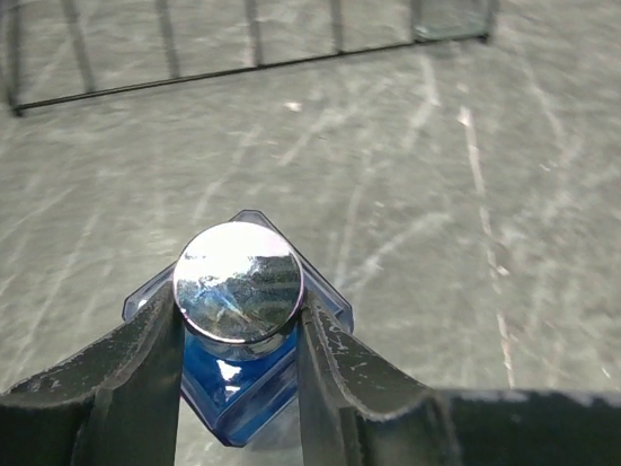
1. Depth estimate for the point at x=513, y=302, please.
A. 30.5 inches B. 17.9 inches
B. 17.9 inches
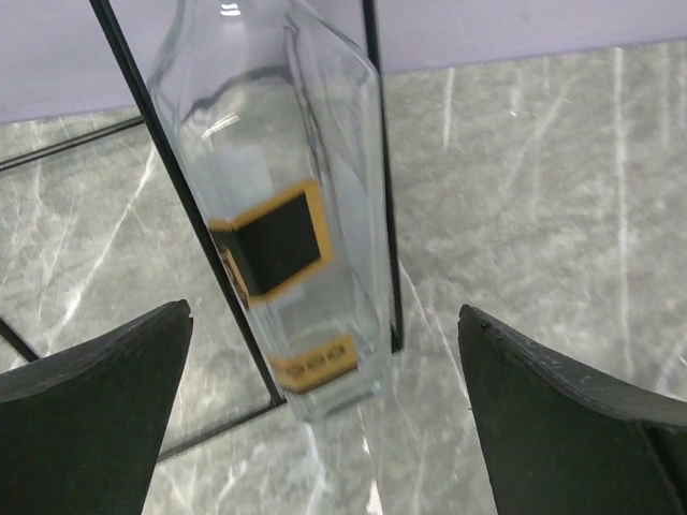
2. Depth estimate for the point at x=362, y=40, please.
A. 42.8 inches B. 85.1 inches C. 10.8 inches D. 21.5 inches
C. 10.8 inches
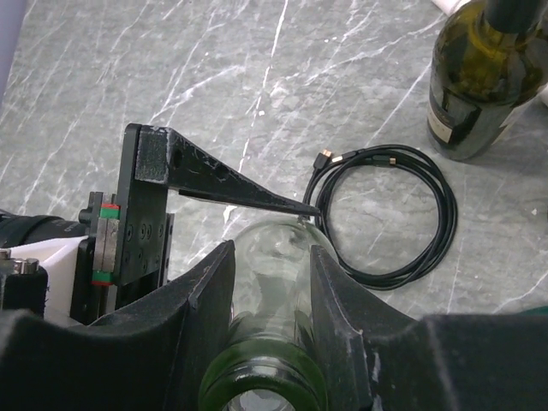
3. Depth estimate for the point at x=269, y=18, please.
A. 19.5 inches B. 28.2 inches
A. 19.5 inches
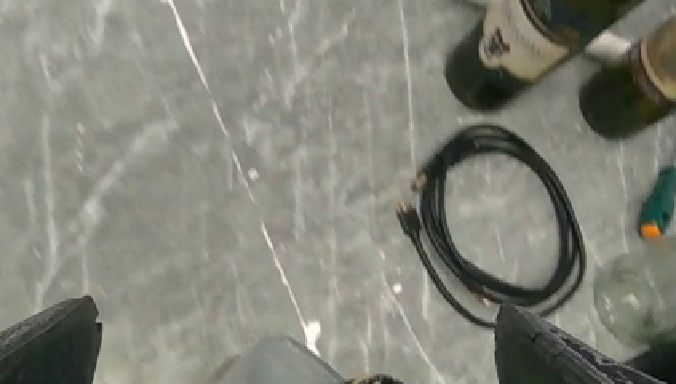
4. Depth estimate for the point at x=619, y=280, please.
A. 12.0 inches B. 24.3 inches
B. 24.3 inches
